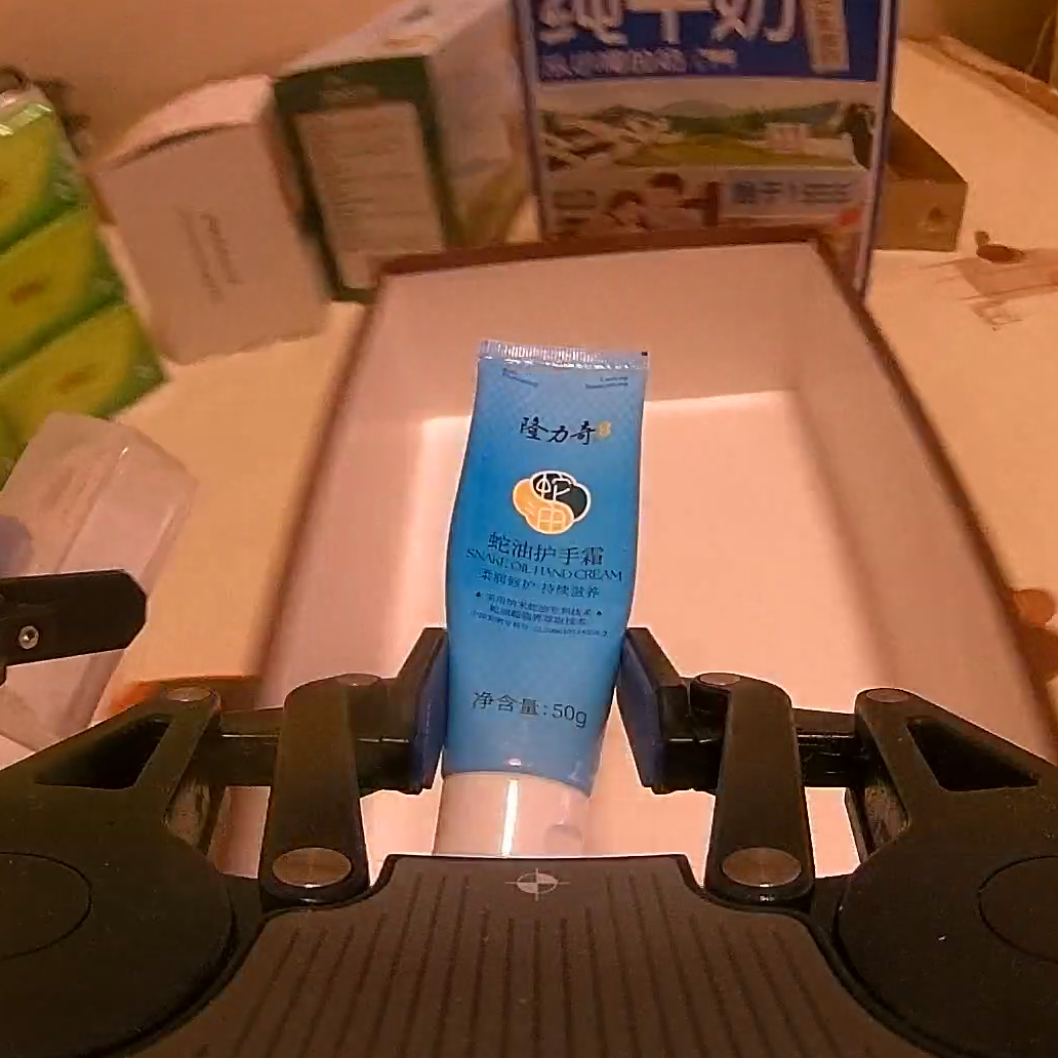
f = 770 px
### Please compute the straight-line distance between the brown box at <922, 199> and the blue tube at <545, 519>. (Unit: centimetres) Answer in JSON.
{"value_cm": 56.2}

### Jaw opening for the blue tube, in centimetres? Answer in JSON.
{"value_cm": 3.6}

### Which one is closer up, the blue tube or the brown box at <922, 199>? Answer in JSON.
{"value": "blue tube"}

